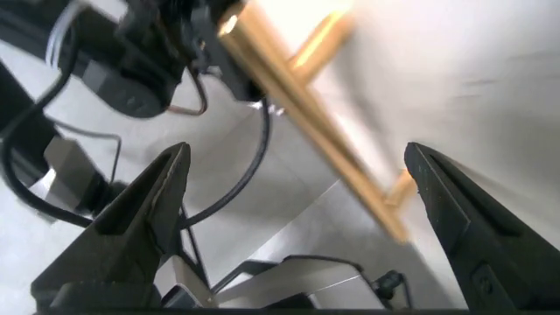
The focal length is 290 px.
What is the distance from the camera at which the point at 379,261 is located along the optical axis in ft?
2.28

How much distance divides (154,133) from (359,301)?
538mm

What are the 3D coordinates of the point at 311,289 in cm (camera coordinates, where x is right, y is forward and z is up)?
(6.2, 52.9, -24.6)

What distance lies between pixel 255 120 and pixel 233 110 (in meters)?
0.06

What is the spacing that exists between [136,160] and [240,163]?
0.827 feet

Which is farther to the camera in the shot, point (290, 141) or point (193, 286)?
point (290, 141)

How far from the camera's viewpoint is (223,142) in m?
0.71

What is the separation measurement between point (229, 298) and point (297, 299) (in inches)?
5.98

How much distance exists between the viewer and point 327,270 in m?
0.52

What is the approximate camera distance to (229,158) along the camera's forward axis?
0.75 meters

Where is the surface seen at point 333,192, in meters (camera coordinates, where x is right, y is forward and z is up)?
(0.174, 0.890, -0.112)

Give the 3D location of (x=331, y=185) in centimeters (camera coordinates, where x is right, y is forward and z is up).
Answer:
(17.0, 91.2, -9.3)

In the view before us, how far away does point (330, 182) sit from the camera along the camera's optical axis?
0.91 meters

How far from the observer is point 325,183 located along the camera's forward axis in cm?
90.2

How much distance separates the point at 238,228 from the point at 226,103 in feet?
1.41

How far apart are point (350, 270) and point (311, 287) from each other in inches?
3.28

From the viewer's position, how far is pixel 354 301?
1.563 feet

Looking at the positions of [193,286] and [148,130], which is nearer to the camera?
[193,286]

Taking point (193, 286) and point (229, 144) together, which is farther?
point (229, 144)

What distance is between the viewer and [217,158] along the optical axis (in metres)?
0.74

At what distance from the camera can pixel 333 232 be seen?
817 mm
